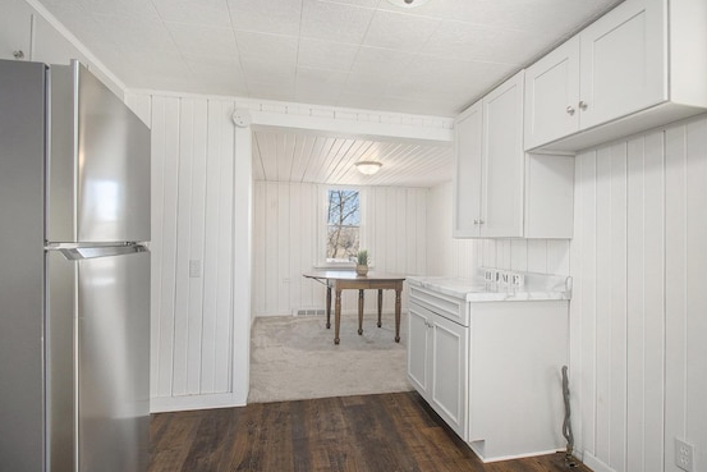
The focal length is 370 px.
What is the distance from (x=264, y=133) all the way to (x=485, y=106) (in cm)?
208

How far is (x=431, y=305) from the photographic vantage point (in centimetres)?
261

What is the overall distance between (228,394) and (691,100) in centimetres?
314

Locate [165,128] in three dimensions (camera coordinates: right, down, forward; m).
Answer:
(-1.37, -0.79, 2.73)

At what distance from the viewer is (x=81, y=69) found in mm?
1168

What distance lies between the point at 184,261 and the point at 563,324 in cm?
259

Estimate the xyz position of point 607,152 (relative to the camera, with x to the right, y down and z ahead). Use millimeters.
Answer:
(1379, -451, 1972)

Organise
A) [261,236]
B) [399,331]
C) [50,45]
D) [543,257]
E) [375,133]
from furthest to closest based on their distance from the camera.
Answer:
[261,236] > [399,331] > [375,133] > [543,257] > [50,45]

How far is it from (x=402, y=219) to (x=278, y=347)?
11.0ft

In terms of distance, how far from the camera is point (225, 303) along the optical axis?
9.27ft

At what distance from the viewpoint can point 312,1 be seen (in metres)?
1.62

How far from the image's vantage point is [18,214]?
1.10 meters

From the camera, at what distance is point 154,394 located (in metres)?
2.74

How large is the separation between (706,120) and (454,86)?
137 centimetres

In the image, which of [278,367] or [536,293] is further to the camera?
[278,367]

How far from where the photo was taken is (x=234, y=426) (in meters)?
2.54

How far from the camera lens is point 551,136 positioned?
1.94 m

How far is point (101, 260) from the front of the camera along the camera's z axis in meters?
1.36

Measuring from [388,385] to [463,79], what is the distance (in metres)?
2.49

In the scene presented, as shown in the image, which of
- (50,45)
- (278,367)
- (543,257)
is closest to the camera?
(50,45)

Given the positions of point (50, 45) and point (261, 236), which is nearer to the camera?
point (50, 45)

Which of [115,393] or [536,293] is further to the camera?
[536,293]

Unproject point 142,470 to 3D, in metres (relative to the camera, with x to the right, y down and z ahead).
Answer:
(-1.05, 1.17, 1.93)
